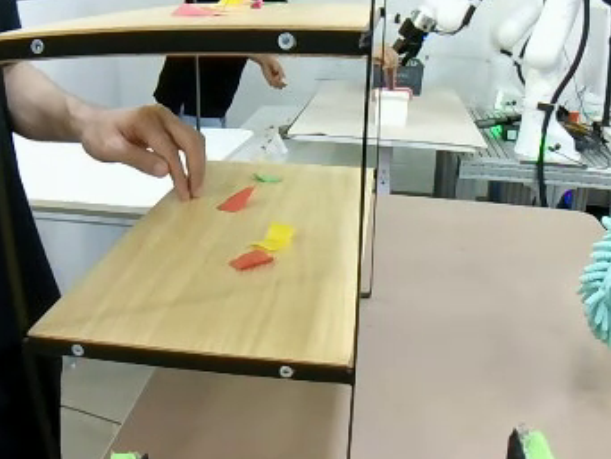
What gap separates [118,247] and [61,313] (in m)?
0.11

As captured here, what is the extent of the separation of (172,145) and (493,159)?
1587 mm

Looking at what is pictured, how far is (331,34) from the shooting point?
0.28 m

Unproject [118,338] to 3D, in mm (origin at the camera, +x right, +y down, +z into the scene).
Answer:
(-111, 64, 370)

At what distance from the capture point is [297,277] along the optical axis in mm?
451

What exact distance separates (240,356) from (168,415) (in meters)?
0.24

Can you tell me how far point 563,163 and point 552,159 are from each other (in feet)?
0.12

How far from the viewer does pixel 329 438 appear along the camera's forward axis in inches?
20.93

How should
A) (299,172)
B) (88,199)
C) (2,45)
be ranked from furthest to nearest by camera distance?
(88,199) → (299,172) → (2,45)

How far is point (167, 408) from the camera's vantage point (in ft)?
1.85

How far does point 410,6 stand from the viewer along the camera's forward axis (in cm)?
338.0

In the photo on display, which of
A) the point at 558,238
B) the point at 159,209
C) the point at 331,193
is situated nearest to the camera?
the point at 159,209

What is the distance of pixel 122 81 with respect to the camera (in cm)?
270.3

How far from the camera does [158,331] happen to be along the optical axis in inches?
14.90

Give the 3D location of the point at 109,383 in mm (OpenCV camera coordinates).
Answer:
(-637, 493, 1986)

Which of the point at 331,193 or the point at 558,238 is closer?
the point at 331,193

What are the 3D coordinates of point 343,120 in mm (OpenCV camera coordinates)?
(127, -361, 2109)

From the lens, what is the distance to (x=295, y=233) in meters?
0.53

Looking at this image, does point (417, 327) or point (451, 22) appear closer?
point (417, 327)

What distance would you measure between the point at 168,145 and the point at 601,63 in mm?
2813

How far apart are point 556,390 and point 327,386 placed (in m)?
0.23

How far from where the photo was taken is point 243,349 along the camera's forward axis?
0.36m

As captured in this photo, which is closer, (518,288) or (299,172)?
(299,172)
